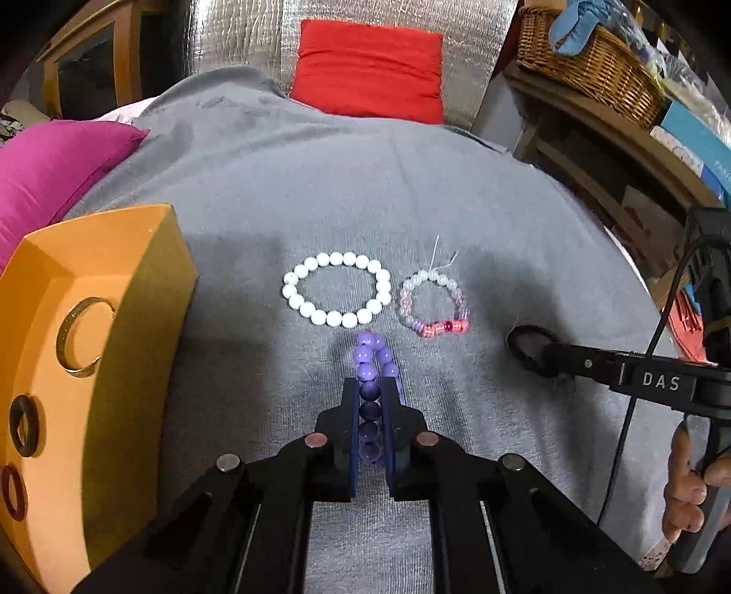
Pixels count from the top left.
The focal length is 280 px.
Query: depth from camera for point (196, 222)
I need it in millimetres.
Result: Around 206 millimetres.
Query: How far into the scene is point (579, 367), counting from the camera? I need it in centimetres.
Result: Around 13.2 centimetres.
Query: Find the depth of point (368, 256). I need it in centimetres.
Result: Around 20.6 centimetres.
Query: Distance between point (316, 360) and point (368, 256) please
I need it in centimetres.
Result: Around 9.1 centimetres.
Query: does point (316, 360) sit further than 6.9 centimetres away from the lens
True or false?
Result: True.
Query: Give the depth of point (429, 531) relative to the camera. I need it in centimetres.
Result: Around 10.6 centimetres.
